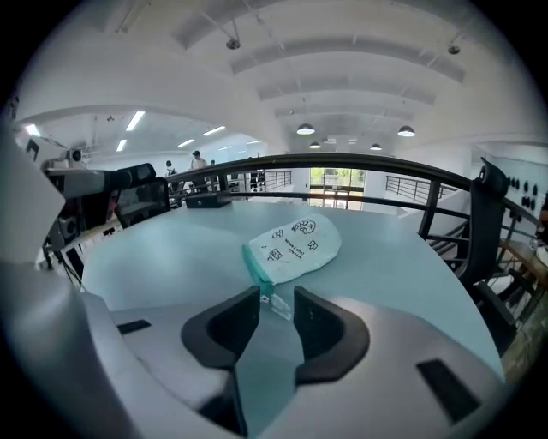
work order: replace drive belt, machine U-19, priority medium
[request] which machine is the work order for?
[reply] the work order is for machine U-19.
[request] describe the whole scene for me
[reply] a gripper with two black fingers is over a light blue-green tabletop with a pale printed bag lying on it. behind the table there are black railings and a bright window area in a large white room. hanging lamps and strip lights are on the ceiling, and a person is visible in the background on the left.
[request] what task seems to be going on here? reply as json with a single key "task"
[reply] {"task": "picking up or moving a pale printed bag on a table"}
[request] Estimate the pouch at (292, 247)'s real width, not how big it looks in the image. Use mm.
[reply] 106
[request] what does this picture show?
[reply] a wide-angle view from a gripper with black fingers reaching toward a pale bag with dark printing on a light blue-green tabletop, inside a big white room.
